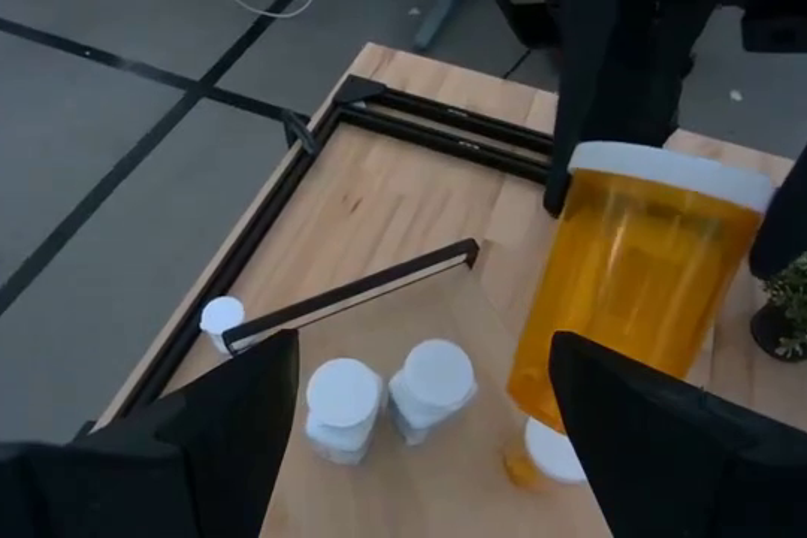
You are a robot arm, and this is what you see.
Q: Would a robot be mistaken if it reported that the white cap near (737, 186) appears right of the white bottle near (432, 386) in the camera image? Format: JSON
A: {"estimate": "no"}
Q: Suppose the white cap near (737, 186) gets bumped rightward in the photo. Does that move it toward the centre? Format: JSON
A: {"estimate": "no"}
Q: If the camera may only move in a straight line, which of the white bottle near (432, 386) or the white cap near (737, 186) is the longer trip to bump? Format: JSON
A: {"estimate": "the white bottle"}
Q: If a sonar at the camera pinged, whose echo would come back first, the white bottle near (432, 386) or the white cap near (737, 186)? Format: JSON
A: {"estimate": "the white cap"}
